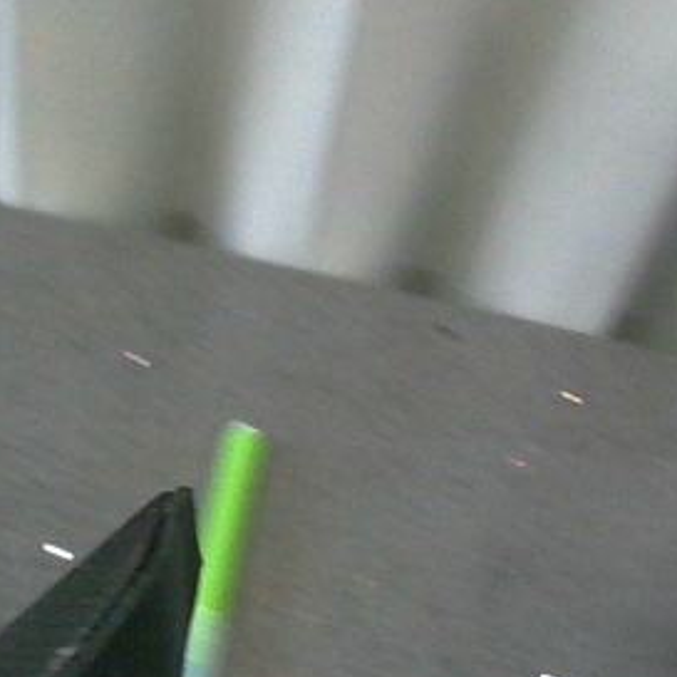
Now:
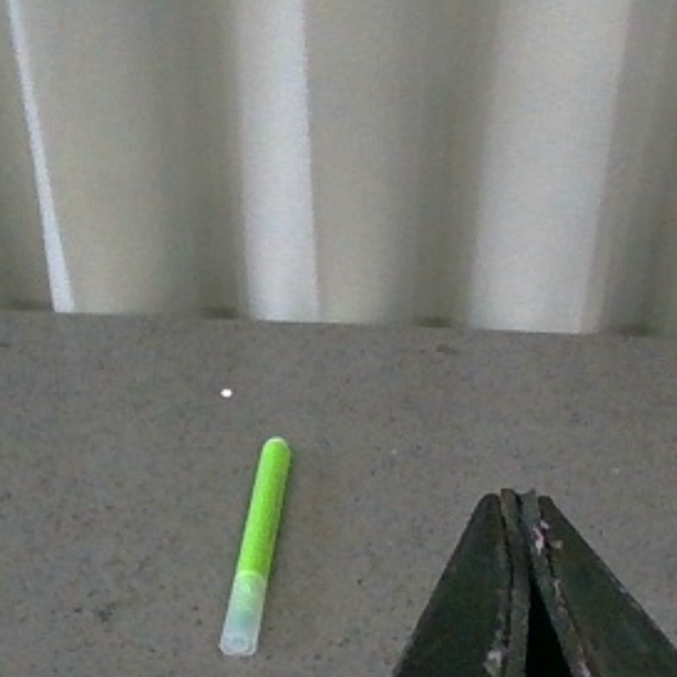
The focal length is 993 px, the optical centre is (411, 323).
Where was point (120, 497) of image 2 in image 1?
[53, 472]
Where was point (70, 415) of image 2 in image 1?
[0, 348]
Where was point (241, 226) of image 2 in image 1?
[231, 142]
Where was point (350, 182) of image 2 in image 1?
[376, 124]
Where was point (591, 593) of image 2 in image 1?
on the gripper
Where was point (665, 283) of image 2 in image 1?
out of view
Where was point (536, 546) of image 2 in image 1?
on the gripper
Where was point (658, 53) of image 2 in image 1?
out of view
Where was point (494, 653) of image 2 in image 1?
on the gripper
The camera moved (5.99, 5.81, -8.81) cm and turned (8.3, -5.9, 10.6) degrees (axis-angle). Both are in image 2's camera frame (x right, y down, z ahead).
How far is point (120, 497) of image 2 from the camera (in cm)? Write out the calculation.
Same point in image 1: (53, 472)
Lens distortion: small
Corrected for the turn = (53, 472) rotated by (-8.3, 5.9, -10.6) degrees = (200, 671)
Disparity in y = 671 - 497 = 174 px
Pixels from centre = 671 - 323 = 348 px
Depth = (focal length × move down - pixels from centre × move ahead) / disparity = (993 × 5.81 - 348 × (-8.81)) / 174 = (5769.33 - (-3065.88)) / 174 = 8835.21 / 174 = 50.8 cm
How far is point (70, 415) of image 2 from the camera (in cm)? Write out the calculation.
Same point in image 1: (0, 348)
Lens distortion: small
Corrected for the turn = (0, 348) rotated by (-8.3, 5.9, -10.6) degrees = (133, 554)
Disparity in y = 554 - 415 = 139 px
Pixels from centre = 554 - 323 = 231 px
Depth = (focal length × move down - pixels from centre × move ahead) / disparity = (993 × 5.81 - 231 × (-8.81)) / 139 = (5769.33 - (-2035.11)) / 139 = 7804.44 / 139 = 56.1 cm
